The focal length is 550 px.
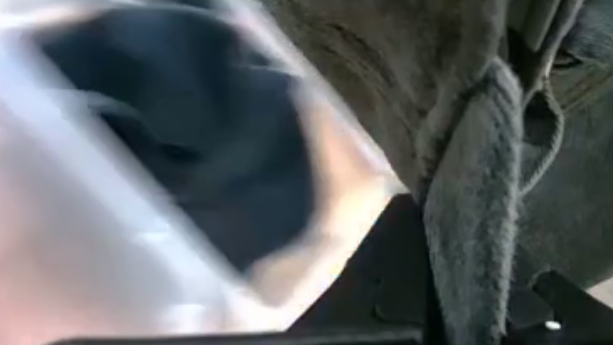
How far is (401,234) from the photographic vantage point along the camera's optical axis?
0.086 meters

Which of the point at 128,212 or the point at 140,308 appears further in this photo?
the point at 140,308

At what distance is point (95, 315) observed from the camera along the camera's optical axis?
0.396 metres

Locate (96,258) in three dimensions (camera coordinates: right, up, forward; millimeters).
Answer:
(-144, -59, 413)

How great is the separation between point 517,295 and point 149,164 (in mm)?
349

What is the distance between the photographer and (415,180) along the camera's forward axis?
0.084 m

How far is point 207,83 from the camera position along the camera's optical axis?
377 mm

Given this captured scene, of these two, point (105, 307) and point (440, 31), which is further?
point (105, 307)

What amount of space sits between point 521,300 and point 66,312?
0.377 m

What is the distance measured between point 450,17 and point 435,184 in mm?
23

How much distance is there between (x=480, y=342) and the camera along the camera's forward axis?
63mm

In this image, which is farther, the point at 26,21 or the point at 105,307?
the point at 105,307

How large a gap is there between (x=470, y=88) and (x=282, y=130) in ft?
1.086

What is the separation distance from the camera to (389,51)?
0.080 m

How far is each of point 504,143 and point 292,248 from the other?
36.3cm

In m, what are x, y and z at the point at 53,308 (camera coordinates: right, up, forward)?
(-0.160, -0.086, 0.385)

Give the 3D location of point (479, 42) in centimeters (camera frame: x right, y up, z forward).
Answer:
(2.2, 1.7, 6.7)

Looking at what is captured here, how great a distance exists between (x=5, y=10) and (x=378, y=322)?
308 mm

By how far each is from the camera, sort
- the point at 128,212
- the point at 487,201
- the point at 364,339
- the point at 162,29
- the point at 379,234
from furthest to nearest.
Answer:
the point at 162,29 → the point at 128,212 → the point at 379,234 → the point at 487,201 → the point at 364,339

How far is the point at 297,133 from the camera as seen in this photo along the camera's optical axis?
15.77 inches

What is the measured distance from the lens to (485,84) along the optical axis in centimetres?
6.5

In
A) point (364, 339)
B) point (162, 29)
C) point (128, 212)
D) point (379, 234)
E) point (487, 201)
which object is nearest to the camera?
point (364, 339)

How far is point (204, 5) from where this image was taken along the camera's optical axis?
1.202ft
